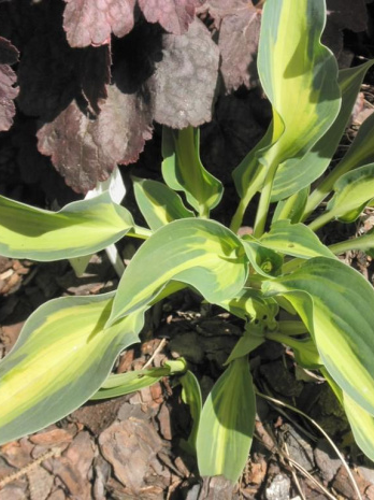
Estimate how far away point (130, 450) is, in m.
0.39
